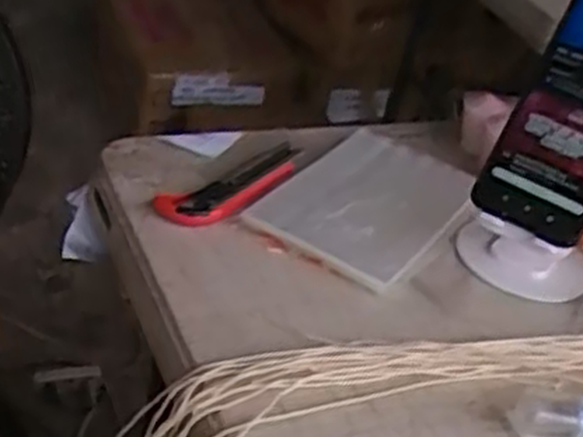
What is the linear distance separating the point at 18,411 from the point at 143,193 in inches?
35.69

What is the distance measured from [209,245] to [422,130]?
0.937 ft

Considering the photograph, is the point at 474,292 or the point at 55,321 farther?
the point at 55,321

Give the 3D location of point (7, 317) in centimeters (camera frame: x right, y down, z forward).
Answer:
(-51.6, 17.9, 155.0)

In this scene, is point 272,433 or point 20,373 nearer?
point 272,433

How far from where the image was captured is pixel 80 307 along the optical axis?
1.626 meters

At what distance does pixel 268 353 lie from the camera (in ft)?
1.609

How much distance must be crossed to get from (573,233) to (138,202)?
297mm

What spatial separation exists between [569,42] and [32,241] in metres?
1.355

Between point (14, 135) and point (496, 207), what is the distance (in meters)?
0.489

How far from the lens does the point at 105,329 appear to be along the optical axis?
157.6 centimetres

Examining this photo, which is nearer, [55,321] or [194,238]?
[194,238]

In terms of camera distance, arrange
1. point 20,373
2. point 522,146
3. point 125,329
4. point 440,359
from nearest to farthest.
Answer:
point 440,359 < point 522,146 < point 20,373 < point 125,329

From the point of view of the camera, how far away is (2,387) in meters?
1.394

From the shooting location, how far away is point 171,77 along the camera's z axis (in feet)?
6.336

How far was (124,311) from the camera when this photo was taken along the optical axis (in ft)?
5.167

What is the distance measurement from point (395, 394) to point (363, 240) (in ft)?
0.465

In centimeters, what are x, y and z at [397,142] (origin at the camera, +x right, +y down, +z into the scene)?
(8.8, -6.3, 73.8)

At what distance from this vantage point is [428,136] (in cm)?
78.6

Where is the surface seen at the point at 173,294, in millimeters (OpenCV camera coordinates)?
(-74, 48, 538)

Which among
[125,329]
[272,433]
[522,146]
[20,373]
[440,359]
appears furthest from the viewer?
[125,329]

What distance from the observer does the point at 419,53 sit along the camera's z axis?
1811mm

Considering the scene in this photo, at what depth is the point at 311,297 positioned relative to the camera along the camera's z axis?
1.812 ft
